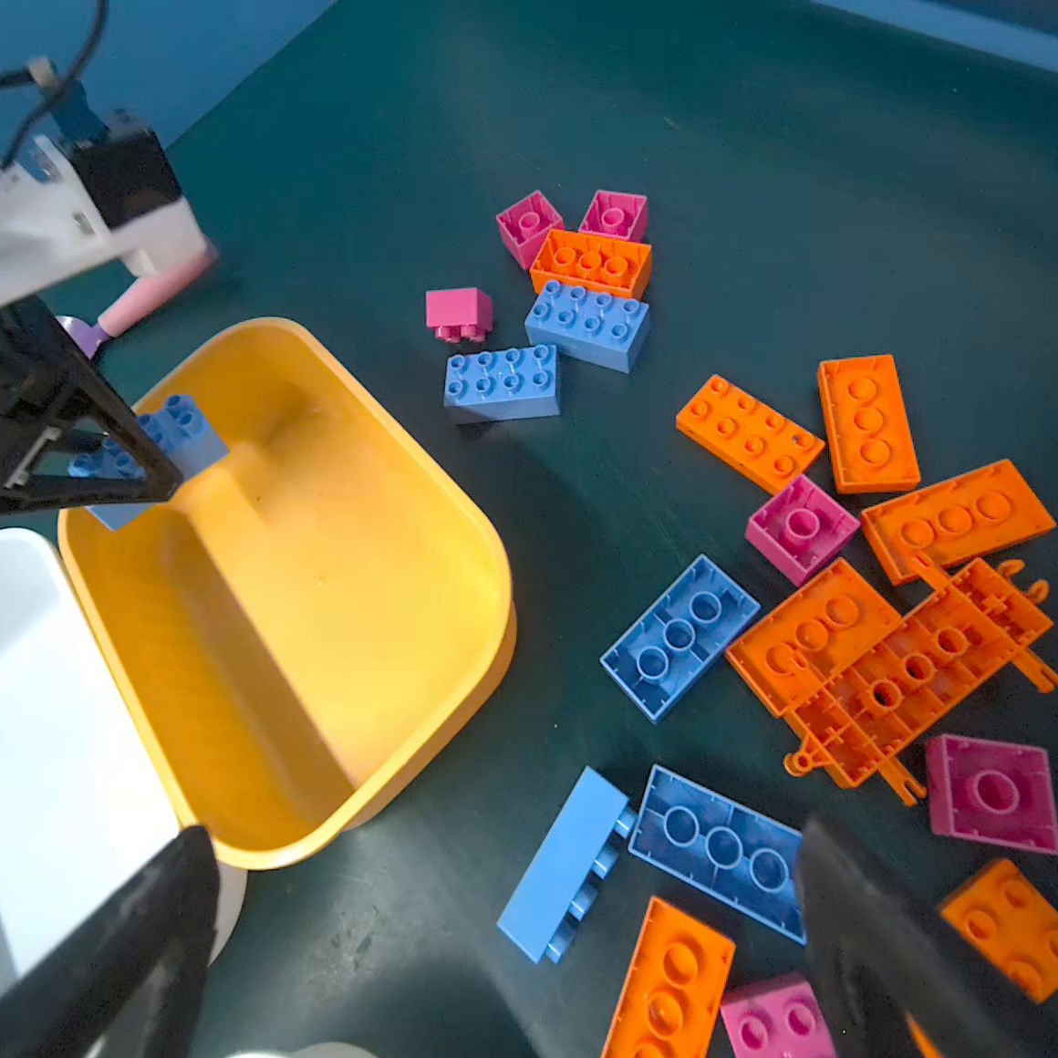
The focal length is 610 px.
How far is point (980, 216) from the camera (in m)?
0.325
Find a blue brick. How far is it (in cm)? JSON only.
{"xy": [704, 609], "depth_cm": 27.0}
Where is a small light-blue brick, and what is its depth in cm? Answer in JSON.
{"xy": [595, 325], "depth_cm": 33.8}
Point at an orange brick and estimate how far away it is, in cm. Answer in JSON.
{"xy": [662, 1028], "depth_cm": 22.1}
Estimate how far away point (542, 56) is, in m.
0.474
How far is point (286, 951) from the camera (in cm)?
27.1
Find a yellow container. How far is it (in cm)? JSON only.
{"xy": [297, 606], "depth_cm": 33.5}
